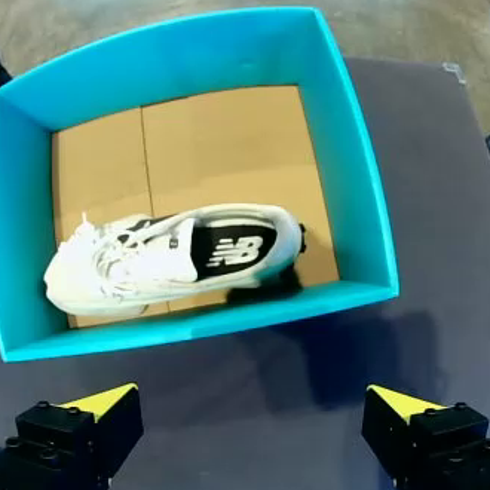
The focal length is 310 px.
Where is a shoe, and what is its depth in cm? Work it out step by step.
Position in the image: (125, 265)
Edges: (169, 217), (177, 297)
Apparent span = sqrt((177 - 169)^2 + (297 - 217)^2) = 80 px
Actual span ≈ 7.1 cm
Distance from the camera = focal length * actual span / apparent span = 310 * 7.1 / 80 = 27.5 cm
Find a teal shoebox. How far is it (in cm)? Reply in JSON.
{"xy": [244, 46], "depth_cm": 27.6}
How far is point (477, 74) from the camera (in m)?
1.18
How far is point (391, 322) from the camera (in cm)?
38.1
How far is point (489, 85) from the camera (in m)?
1.19
